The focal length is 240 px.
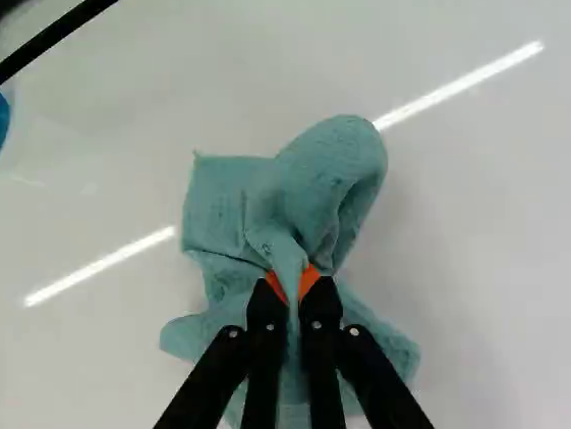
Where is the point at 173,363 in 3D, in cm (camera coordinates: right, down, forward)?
(-10.2, 13.6, 21.5)

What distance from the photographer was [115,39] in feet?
0.98

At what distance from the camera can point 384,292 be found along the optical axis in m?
0.20

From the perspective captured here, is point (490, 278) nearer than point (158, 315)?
Yes

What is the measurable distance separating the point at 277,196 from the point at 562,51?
0.29m

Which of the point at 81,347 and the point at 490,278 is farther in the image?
the point at 81,347

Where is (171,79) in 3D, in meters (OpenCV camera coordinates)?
(-0.124, -0.146, 0.273)

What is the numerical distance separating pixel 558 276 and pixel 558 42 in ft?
0.68

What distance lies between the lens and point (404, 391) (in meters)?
0.09

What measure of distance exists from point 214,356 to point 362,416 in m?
0.15

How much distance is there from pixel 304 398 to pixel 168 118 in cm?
27.9

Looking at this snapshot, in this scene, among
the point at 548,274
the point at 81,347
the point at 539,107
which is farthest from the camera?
the point at 81,347

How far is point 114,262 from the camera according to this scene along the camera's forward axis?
246 millimetres

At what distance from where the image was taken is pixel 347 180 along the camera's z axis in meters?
0.14

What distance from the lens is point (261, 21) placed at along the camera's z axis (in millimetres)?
266

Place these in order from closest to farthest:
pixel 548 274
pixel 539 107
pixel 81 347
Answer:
pixel 548 274, pixel 539 107, pixel 81 347

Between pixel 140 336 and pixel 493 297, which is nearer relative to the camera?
pixel 493 297

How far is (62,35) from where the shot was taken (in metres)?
0.32

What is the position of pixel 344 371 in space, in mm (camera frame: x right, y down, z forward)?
(28, 74, 110)

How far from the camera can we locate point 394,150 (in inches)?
8.49

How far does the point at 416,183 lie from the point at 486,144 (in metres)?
0.07

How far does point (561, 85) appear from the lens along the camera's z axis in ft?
0.65

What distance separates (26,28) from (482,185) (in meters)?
0.58
